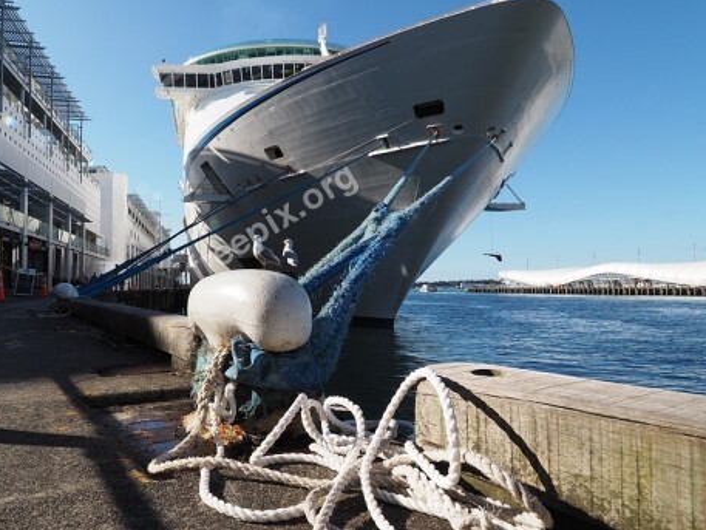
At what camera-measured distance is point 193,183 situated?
46.8ft

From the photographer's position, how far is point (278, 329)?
2526mm

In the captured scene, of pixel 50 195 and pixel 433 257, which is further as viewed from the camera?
pixel 50 195

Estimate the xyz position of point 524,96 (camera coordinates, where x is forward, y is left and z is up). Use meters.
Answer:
(10.03, -3.21, 3.22)

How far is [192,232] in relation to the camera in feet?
57.8

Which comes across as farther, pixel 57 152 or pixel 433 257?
pixel 57 152

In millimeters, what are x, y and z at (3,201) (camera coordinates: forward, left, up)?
(29613, 21713, 3944)

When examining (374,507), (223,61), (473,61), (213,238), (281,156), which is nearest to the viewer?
(374,507)

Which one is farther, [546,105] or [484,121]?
[546,105]

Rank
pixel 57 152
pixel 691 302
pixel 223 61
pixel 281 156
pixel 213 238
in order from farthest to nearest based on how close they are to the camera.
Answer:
pixel 691 302
pixel 57 152
pixel 223 61
pixel 213 238
pixel 281 156

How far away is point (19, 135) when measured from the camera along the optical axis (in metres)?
29.6

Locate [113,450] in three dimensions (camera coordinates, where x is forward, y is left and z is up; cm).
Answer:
(234, 117, -90)

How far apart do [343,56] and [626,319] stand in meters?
26.2

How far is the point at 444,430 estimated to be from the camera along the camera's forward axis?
2.17 m

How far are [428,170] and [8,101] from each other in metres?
30.2

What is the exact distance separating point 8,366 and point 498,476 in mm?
4519

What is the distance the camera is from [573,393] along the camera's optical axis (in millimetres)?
1912

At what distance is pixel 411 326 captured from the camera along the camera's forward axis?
20.8 meters

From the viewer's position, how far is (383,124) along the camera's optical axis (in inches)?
383

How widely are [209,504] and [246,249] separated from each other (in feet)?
37.9

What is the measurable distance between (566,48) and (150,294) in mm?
13094

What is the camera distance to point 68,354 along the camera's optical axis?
5156mm

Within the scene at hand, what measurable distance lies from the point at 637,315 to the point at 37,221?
39.2 m
